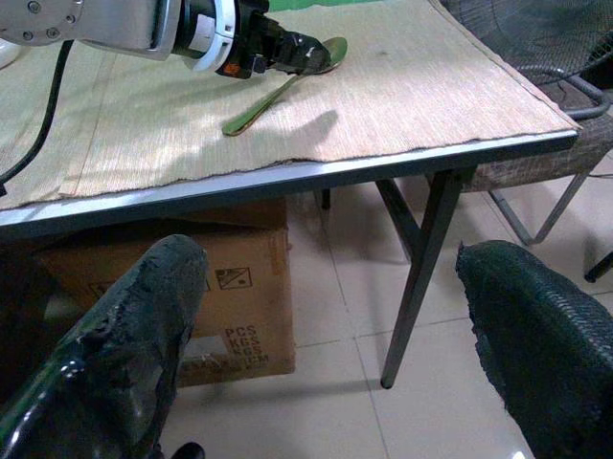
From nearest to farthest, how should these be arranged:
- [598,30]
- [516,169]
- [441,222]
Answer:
1. [441,222]
2. [598,30]
3. [516,169]

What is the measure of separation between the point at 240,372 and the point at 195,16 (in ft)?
2.39

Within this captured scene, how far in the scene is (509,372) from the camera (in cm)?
7.8

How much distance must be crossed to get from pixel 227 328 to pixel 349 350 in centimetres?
31.6

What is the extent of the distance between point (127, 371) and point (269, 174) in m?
0.24

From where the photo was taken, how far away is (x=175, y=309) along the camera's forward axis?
79mm

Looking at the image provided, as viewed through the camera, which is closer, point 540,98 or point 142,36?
point 142,36

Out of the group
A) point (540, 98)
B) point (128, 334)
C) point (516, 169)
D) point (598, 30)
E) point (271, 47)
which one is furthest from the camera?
point (516, 169)

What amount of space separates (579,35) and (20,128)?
0.85 meters

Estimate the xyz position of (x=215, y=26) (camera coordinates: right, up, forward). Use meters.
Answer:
(-0.061, 0.135, 0.259)

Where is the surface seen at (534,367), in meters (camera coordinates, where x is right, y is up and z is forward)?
(0.041, -0.025, 0.069)

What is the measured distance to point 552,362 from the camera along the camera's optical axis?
0.06 meters

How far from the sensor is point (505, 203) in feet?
3.61

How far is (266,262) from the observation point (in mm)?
548

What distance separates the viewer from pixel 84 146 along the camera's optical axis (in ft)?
1.08

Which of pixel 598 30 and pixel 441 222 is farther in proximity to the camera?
pixel 598 30

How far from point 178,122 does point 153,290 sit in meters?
0.31

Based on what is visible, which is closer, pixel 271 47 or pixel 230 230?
pixel 271 47

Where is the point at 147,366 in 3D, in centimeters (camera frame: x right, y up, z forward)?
(-2.7, -2.4, 6.5)

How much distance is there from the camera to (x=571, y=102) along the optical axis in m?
0.78

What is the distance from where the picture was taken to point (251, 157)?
31.1cm

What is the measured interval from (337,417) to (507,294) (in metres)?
0.81

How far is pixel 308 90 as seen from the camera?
377mm
